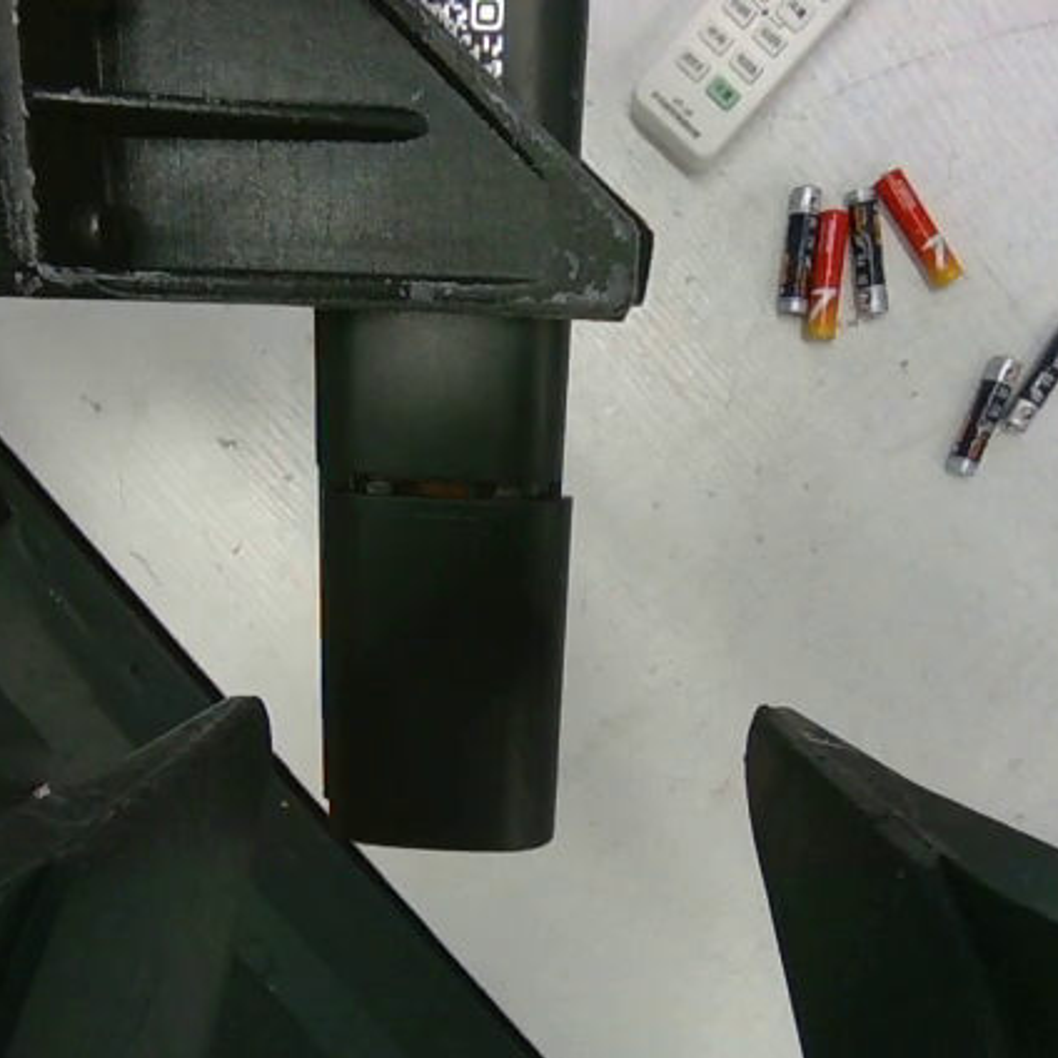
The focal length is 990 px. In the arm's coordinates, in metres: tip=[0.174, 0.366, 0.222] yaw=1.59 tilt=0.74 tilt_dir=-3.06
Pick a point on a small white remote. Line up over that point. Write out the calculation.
Small white remote: at (742, 48)
Going straight down, the gripper lands at: (508, 703)
Offset right in the picture: about 0.063 m
Offset up in the picture: about 0.173 m
Picture right, in the arm's axes = (cos(yaw), sin(yaw)) = (cos(1.59), sin(1.59)) = (-0.019, 1.000)
Picture up, in the arm's axes = (-sin(yaw), cos(yaw)) = (-1.000, -0.019)
Move = offset right * picture right + offset up * picture up = 0.063 * (-0.019, 1.000) + 0.173 * (-1.000, -0.019) = (-0.174, 0.060) m
Target = tip + move = (0.174, 0.366) + (-0.174, 0.060) = (0.000, 0.426) m
Distance to move = sqrt((-0.174)^2 + 0.060^2) = 0.184 m
Lined up to begin with (within 0.02 m)? 0.184 >= 0.02, so no
